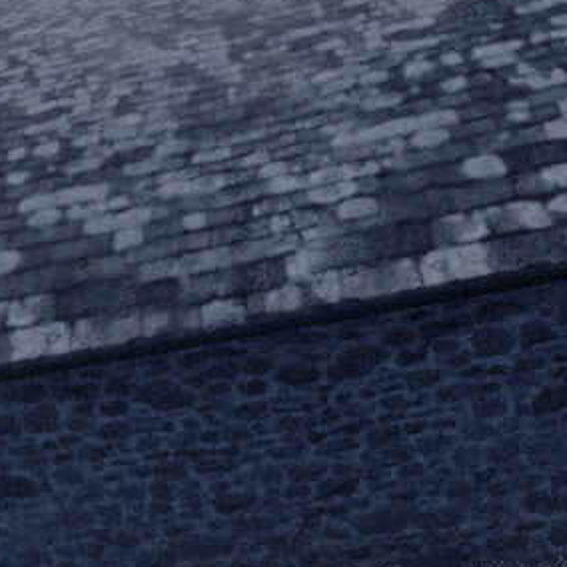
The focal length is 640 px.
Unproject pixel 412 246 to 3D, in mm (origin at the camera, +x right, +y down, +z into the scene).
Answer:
(1039, -325, 5227)

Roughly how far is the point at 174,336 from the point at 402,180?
2.37 m

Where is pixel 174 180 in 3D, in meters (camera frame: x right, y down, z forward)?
(-1.07, -1.03, 6.14)

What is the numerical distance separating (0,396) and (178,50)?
14.2ft

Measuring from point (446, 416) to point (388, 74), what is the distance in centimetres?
337

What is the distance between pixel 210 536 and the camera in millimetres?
5865

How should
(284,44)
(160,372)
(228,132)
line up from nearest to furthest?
(160,372) → (228,132) → (284,44)

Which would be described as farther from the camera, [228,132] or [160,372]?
[228,132]

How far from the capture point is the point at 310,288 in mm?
5177

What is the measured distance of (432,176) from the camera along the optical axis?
5.56 m

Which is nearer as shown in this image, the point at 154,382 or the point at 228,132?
the point at 154,382

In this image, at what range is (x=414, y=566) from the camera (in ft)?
19.2

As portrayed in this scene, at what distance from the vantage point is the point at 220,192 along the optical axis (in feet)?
19.5

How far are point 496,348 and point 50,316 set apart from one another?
3.73m

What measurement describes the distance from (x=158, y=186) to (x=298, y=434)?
2.64 meters

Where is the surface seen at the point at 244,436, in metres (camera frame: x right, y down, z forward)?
(-0.34, 1.26, 5.61)

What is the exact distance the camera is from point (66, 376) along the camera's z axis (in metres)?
5.55

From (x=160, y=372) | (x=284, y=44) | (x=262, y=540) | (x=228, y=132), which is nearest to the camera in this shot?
(x=160, y=372)

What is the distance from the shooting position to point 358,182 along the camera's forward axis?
5681 millimetres

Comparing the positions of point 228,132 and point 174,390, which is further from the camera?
point 228,132

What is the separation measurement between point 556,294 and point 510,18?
10.4 ft

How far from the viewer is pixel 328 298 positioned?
16.7ft

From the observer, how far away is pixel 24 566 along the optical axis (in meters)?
6.03
